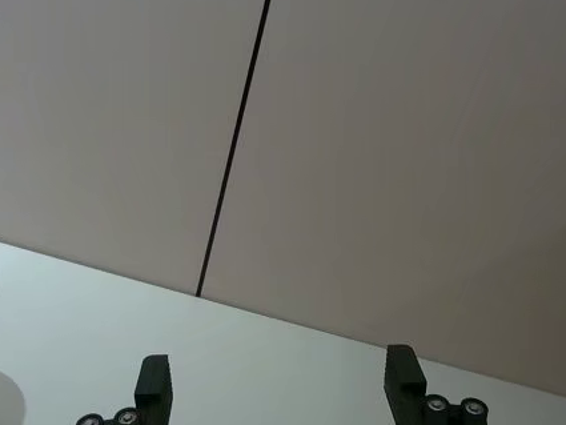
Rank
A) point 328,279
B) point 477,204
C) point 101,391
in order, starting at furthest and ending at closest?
point 328,279
point 477,204
point 101,391

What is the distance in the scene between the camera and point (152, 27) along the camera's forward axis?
1.341 ft

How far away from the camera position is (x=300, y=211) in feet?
1.531

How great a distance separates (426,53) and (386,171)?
9.8cm

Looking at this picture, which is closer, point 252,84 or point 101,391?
point 101,391

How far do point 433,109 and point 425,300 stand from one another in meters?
0.181

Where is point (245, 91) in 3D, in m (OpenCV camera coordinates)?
(-0.031, -0.099, 0.429)

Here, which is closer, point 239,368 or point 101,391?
point 101,391

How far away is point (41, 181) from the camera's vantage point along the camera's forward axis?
47.6cm

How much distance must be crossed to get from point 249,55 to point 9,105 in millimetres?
216

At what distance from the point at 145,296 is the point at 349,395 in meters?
0.208

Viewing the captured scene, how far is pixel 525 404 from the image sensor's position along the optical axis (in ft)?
1.660

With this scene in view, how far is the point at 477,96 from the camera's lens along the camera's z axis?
1.342 feet

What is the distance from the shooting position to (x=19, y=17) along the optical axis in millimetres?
413

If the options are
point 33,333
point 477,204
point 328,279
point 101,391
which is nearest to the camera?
point 101,391

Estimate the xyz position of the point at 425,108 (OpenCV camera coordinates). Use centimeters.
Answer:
(11.2, -8.2, 41.7)

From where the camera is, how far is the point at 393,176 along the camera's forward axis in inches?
17.48

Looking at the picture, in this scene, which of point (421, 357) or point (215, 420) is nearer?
point (215, 420)

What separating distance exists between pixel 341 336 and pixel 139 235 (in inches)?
8.69

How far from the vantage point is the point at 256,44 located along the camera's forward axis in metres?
0.412

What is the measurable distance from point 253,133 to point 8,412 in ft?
0.902

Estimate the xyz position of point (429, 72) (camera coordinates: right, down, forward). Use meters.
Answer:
(0.112, -0.107, 0.405)

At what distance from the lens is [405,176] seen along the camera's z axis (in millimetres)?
443
